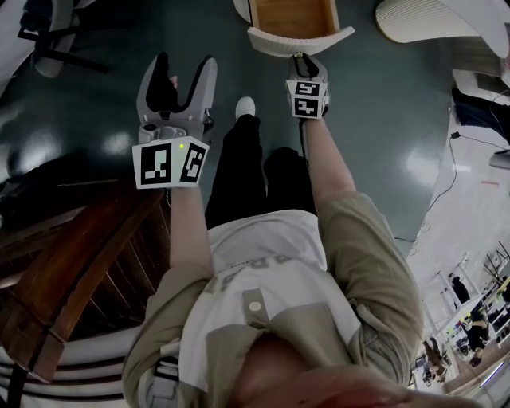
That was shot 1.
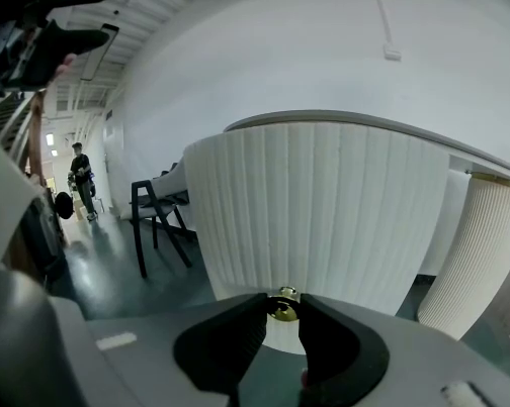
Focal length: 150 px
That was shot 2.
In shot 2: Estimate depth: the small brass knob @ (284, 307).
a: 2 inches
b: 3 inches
b: 3 inches

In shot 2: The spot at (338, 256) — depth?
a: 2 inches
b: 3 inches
b: 3 inches

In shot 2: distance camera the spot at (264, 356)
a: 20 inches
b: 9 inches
a: 20 inches

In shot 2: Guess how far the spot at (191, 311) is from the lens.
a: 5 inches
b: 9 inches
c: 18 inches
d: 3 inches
d: 3 inches

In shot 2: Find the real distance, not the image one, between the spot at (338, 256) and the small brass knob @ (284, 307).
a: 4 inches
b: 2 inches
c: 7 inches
b: 2 inches

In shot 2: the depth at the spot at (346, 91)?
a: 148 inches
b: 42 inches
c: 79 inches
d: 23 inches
d: 23 inches

